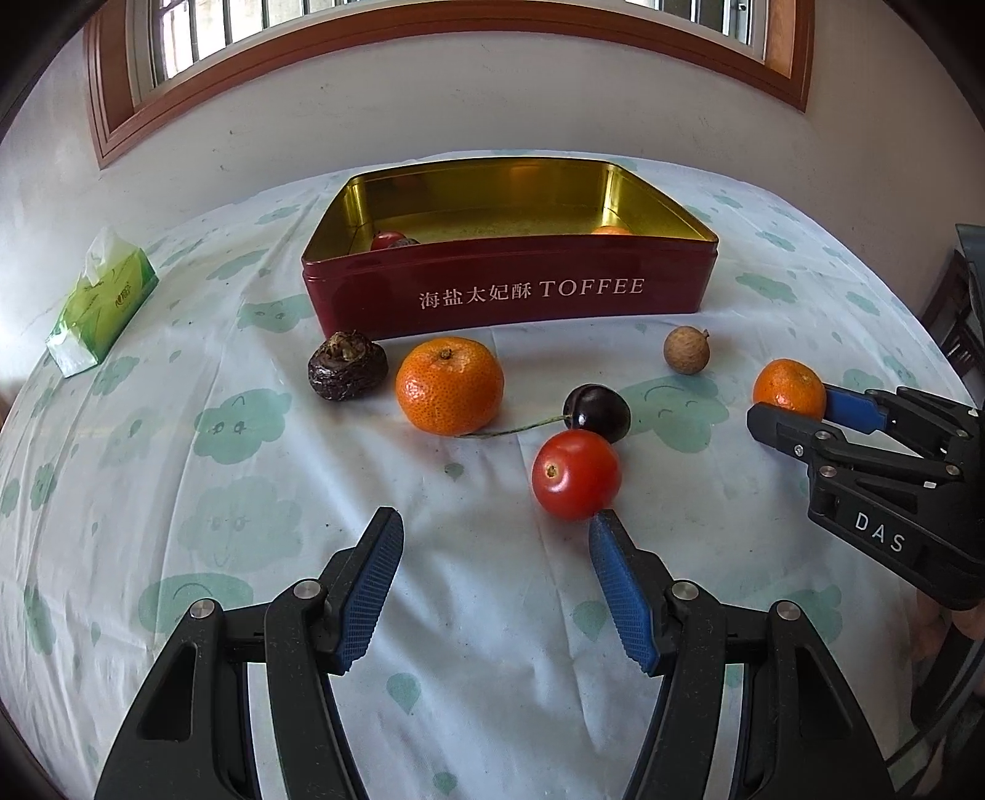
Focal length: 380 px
Prompt: From the camera's view, does putting your hand on the left side of the larger mandarin at (450,386) and pushing move the larger mandarin at (450,386) toward the dark plum? Format: JSON
Response: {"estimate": "yes"}

Prompt: If you scatter-plot the objects' pixel coordinates on matplotlib's default y-up axes without inverting them, which of the red tomato at (576,474) or the longan is plotted lower? Format: JSON
Response: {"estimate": "the longan"}

Prompt: To tow the longan toward the nearer side edge of the picture, do you pull it right? Format: JSON
Response: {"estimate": "yes"}

Prompt: Would cropping away the left half of this picture keep the longan in view? Format: JSON
Response: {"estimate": "yes"}

